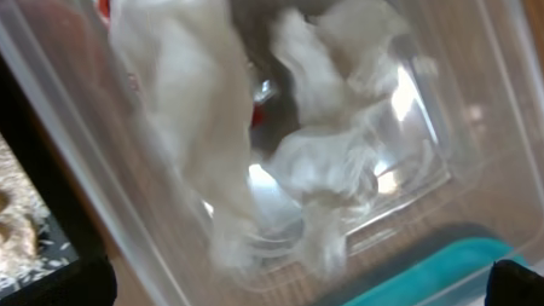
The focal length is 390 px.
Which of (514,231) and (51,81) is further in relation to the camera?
(514,231)

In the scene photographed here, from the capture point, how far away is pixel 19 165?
0.762 ft

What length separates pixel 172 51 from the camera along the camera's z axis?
169 mm

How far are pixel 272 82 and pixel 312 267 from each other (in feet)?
0.422

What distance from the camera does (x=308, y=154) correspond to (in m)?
0.223

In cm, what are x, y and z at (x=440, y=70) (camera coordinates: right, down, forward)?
(11.6, -5.6, 25.9)

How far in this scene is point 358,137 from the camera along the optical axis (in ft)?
0.733

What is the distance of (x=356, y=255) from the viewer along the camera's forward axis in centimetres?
28.3

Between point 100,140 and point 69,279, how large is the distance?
0.190 meters

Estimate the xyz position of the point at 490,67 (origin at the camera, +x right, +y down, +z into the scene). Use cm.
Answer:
(15.4, -6.0, 26.2)

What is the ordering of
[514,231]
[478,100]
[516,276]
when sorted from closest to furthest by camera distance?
[516,276] → [478,100] → [514,231]

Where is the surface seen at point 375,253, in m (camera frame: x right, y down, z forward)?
(0.075, 0.073, 0.283)

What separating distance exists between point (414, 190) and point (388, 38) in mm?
108

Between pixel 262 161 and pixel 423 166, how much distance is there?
111 mm

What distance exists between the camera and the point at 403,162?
26.7 centimetres

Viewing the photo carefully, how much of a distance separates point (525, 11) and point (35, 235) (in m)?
0.357

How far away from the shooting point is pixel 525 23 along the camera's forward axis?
0.846 ft

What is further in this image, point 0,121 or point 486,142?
point 486,142

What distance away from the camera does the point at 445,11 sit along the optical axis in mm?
253

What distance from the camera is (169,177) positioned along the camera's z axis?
26.5cm

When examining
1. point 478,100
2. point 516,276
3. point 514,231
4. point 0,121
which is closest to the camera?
point 516,276

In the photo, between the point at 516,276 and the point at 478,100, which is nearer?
the point at 516,276

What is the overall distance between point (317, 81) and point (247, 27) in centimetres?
6.4
